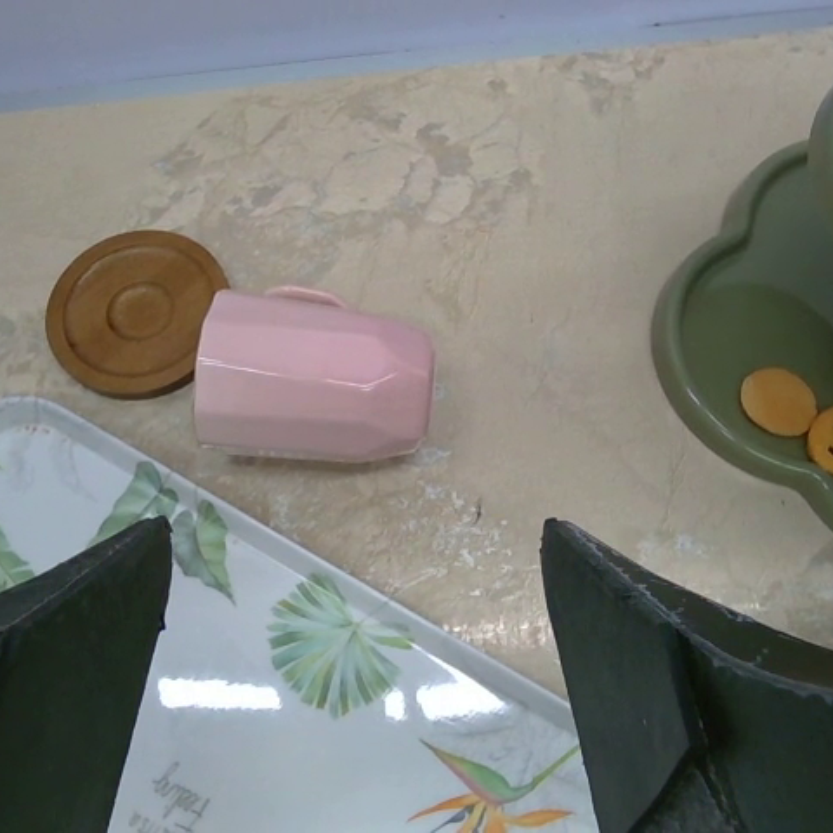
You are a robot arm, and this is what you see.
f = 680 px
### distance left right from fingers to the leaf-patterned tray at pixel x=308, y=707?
left 0.03 m

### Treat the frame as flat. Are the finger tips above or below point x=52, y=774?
above

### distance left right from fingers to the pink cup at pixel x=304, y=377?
left 0.03 m

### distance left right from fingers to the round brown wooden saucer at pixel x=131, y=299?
left 0.15 m

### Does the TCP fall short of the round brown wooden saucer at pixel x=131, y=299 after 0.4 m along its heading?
no

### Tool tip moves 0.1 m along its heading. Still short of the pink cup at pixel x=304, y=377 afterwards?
yes

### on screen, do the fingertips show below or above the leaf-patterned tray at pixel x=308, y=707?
above

